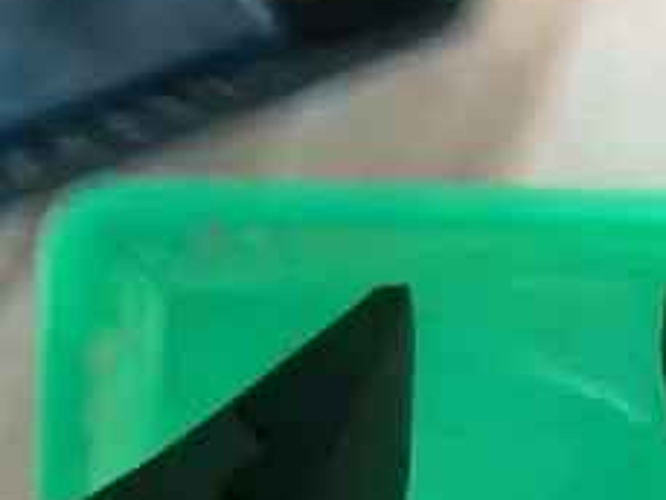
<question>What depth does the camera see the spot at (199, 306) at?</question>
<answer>The spot at (199, 306) sits about 17.5 centimeters away.</answer>
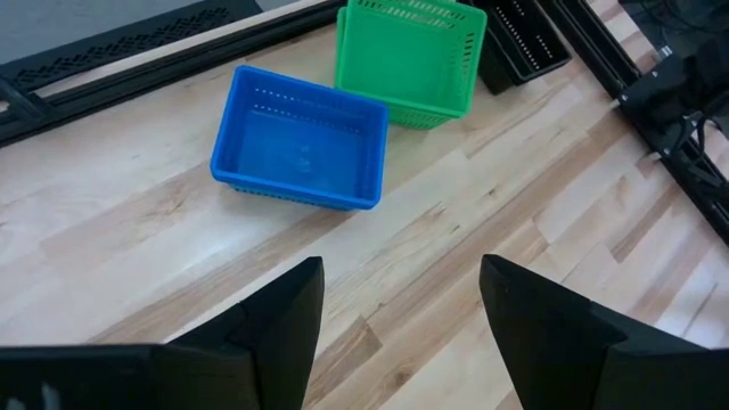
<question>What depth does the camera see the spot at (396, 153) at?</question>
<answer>The spot at (396, 153) sits about 46.2 centimeters away.</answer>
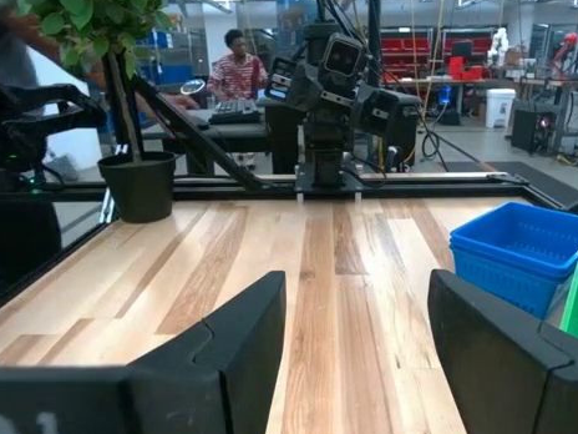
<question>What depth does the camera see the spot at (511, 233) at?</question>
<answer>The spot at (511, 233) sits about 50.5 centimeters away.</answer>
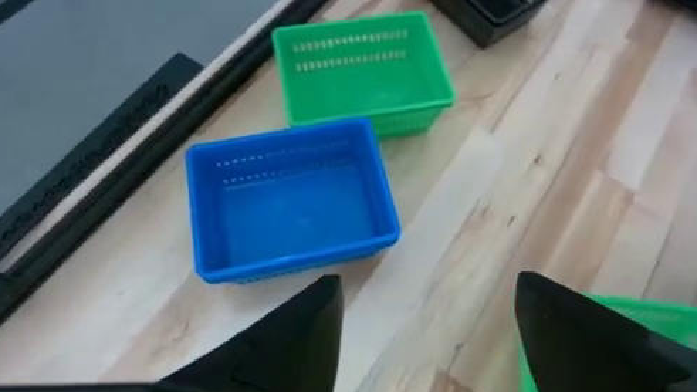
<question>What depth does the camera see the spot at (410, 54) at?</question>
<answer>The spot at (410, 54) sits about 49.7 centimeters away.</answer>
